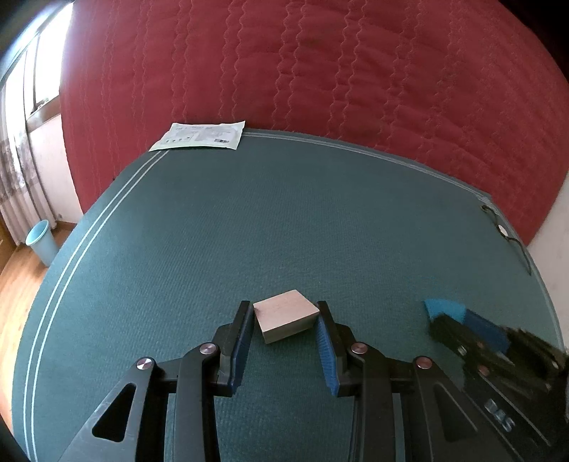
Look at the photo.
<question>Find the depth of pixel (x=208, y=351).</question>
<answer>Around 7cm.</answer>
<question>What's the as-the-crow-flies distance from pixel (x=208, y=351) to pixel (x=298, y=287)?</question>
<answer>Around 9cm.</answer>
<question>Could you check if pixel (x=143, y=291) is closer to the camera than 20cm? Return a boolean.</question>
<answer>True</answer>
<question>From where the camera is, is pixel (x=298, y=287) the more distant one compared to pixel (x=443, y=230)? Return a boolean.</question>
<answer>False</answer>
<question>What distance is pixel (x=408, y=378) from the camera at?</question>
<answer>Around 6cm.</answer>
